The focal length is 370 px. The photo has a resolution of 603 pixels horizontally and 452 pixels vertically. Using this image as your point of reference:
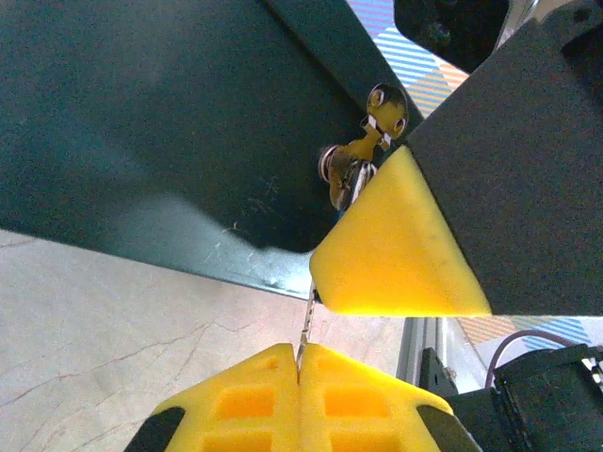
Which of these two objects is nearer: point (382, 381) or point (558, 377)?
point (382, 381)

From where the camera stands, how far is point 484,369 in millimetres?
630

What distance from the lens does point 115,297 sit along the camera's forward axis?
0.157 meters

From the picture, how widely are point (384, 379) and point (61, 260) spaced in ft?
0.438

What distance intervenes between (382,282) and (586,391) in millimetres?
294

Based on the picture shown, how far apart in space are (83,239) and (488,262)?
0.078m

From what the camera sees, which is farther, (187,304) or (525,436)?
(525,436)

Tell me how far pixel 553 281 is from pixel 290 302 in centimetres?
20.8

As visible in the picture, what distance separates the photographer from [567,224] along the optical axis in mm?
61

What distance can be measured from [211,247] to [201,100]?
0.121 ft

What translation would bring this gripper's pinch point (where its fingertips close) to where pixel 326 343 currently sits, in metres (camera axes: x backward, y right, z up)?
(-0.181, 0.022, -0.051)

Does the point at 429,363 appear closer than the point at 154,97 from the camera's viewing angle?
No

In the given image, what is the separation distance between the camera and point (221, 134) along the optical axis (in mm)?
83

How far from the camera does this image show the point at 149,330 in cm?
16.3

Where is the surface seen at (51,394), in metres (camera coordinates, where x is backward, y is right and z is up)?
(-0.123, -0.082, -0.056)

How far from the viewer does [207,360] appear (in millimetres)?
180

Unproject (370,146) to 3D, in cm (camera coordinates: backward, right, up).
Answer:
(-11.1, 2.2, 2.4)

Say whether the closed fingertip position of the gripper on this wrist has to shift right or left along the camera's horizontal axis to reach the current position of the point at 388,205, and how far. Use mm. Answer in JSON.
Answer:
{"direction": "right", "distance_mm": 18}

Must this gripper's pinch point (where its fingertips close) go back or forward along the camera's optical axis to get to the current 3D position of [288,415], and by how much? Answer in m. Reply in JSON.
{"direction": "back", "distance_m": 0.031}

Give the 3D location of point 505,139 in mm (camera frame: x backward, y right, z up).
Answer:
(-63, 36, 15)

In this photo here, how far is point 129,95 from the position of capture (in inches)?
2.65

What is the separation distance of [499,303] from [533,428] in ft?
0.956

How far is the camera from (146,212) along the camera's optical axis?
3.15 inches

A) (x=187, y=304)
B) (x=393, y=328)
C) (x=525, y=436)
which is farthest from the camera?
(x=393, y=328)

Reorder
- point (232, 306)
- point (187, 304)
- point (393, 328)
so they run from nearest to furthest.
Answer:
point (187, 304) → point (232, 306) → point (393, 328)

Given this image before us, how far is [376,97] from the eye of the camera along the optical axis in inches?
4.25

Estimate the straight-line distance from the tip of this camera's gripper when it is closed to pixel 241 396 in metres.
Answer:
0.024
